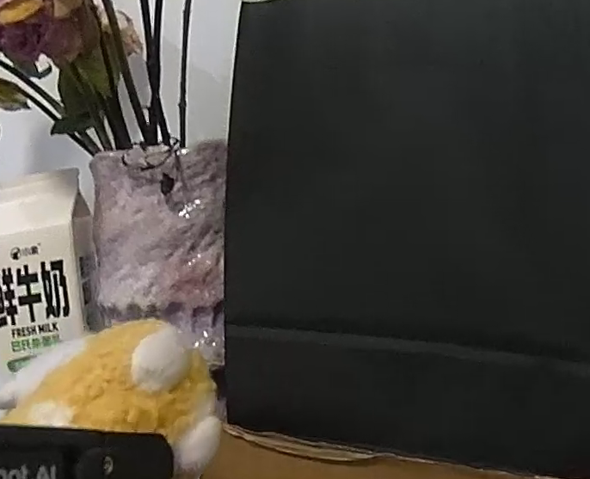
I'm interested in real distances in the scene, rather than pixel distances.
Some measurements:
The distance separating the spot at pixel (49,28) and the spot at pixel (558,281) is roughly 31 cm.
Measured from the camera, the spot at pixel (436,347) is 32 cm away.
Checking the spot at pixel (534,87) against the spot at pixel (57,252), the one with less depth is the spot at pixel (534,87).
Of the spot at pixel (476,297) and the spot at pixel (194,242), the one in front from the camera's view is the spot at pixel (476,297).
